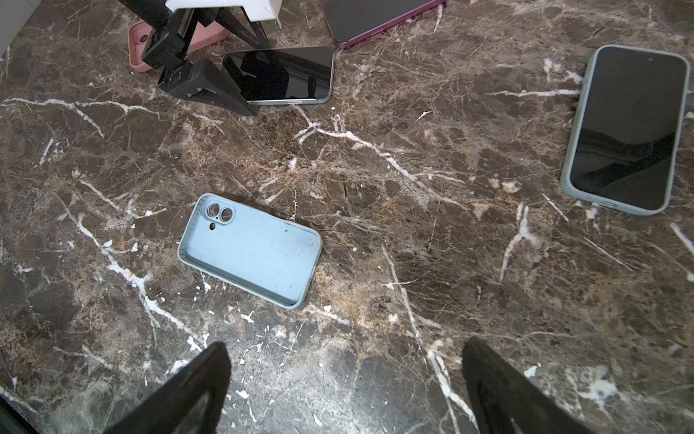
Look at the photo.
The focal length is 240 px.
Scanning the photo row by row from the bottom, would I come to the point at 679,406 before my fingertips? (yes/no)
yes
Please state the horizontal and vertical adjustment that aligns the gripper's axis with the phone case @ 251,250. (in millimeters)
left 98 millimeters and down 57 millimeters
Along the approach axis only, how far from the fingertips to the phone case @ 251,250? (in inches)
approximately 6.0 inches
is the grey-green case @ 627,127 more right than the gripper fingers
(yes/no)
yes
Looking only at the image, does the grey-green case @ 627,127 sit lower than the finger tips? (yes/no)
no
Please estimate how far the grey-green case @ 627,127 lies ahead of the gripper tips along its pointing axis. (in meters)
approximately 0.163 meters
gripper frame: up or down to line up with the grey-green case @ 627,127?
up
